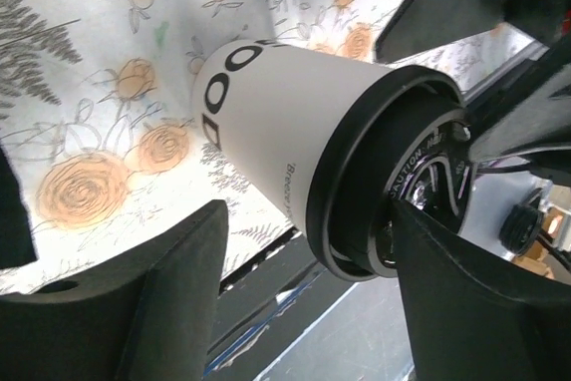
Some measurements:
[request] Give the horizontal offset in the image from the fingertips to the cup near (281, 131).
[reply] Left by 11 millimeters.
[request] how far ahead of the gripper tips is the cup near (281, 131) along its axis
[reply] 25 millimeters.
